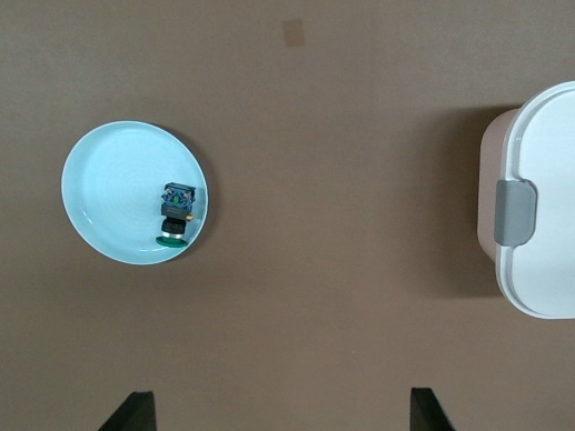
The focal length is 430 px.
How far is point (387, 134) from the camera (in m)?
0.541
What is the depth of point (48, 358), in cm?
62.2
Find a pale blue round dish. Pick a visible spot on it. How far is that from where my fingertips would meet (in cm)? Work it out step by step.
Where the fingertips would meet: at (285, 396), depth ≈ 16.4 cm
Pale blue round dish: at (122, 162), depth ≈ 54.8 cm
Ahead = object depth - fingertip depth = 54.8 - 16.4 = 38.4 cm
Right of the fingertips ≈ -23.2 cm
Down from the fingertips ≈ -15.3 cm
Distance = √(ahead² + right² + down²) = √(38.4² + (-23.2)² + (-15.3)²) = 47.4 cm
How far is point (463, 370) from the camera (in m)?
0.629
